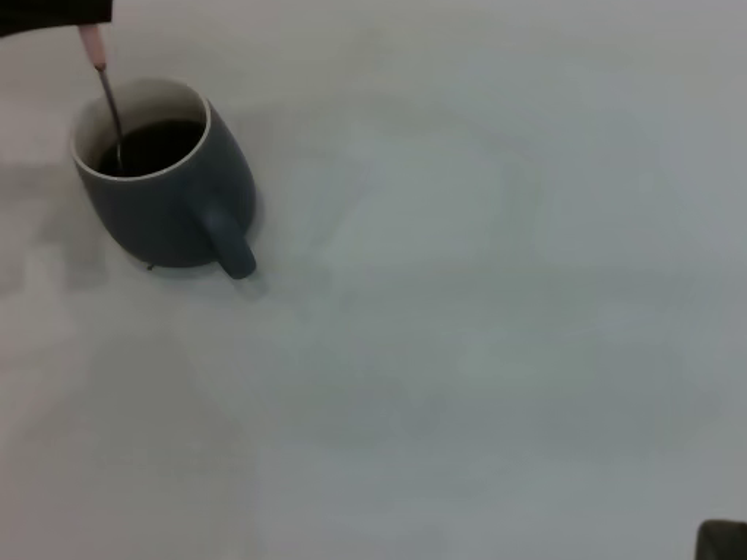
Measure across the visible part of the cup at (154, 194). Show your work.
Real size ≈ 9.0 cm
Opposite edges: (103, 220), (240, 151)
Apparent size = √((240 − 103)² + (220 − 151)²) = 153 px
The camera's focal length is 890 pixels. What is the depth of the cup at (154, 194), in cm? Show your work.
Depth = focal length × real size ÷ apparent size = 890 × 9.0 ÷ 153 = 52.4 cm
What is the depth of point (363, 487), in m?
0.498
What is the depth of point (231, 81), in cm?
64.9
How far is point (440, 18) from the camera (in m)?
0.680
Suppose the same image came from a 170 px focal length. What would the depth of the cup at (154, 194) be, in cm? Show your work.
Depth = focal length × real size ÷ apparent size = 170 × 9.0 ÷ 153 = 10.0 cm
